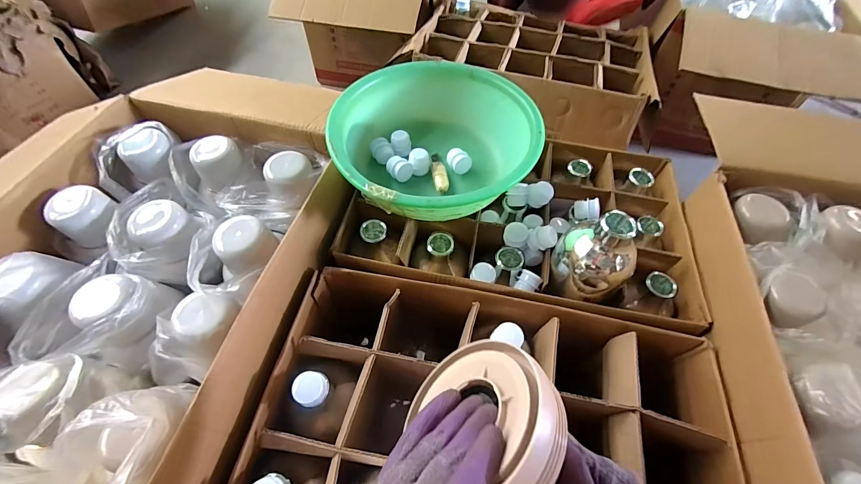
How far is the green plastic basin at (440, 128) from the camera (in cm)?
64.8
